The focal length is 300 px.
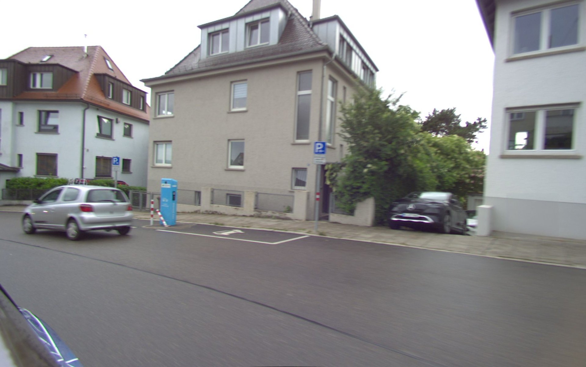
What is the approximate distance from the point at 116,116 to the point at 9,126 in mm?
6871

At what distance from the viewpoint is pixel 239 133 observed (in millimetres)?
15906

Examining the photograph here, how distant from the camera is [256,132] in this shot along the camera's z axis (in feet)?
50.4

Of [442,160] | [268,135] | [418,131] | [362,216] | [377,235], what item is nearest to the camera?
[377,235]

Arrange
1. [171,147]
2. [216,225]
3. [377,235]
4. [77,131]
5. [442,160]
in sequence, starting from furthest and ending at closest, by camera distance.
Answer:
[77,131] → [171,147] → [442,160] → [216,225] → [377,235]

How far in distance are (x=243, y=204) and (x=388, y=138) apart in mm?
7584

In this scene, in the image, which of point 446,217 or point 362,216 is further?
point 362,216

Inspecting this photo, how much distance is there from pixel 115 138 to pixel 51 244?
19.7 m

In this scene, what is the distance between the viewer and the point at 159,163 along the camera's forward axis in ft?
63.9

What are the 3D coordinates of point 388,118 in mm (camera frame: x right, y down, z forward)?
(3974, -2466, 12022)

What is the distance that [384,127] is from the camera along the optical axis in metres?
11.1

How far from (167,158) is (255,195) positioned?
790cm

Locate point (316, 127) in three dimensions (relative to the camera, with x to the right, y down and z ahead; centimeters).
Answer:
(127, -240, 1370)

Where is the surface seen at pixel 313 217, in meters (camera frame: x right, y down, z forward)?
(1.12, 1.53, 13.73)

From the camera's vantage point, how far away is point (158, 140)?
19.2 meters

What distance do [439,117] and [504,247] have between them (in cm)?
3098

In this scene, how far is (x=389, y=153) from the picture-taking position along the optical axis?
1136 cm

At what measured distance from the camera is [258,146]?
50.2 ft

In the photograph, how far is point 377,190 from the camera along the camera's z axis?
1140 centimetres

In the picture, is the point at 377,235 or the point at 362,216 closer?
the point at 377,235

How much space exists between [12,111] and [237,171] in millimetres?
18701

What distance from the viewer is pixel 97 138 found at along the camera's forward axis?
2294 cm

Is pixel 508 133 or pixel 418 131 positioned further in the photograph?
pixel 418 131
